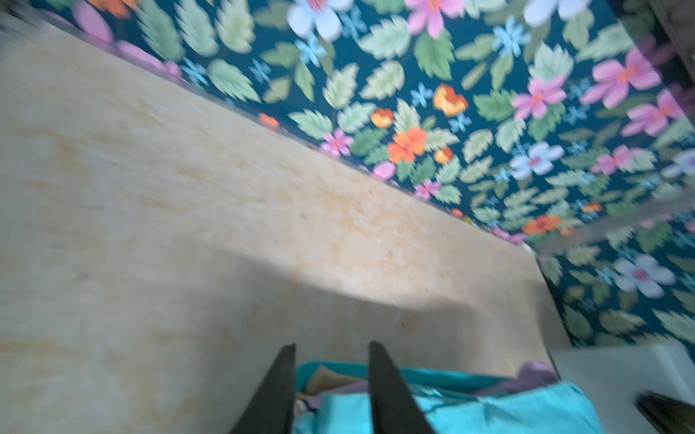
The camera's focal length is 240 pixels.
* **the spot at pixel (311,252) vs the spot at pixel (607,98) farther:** the spot at pixel (607,98)
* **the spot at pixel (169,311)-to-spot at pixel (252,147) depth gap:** 5.8 inches
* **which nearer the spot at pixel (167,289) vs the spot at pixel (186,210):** the spot at pixel (167,289)
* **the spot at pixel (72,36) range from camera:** 12.3 inches
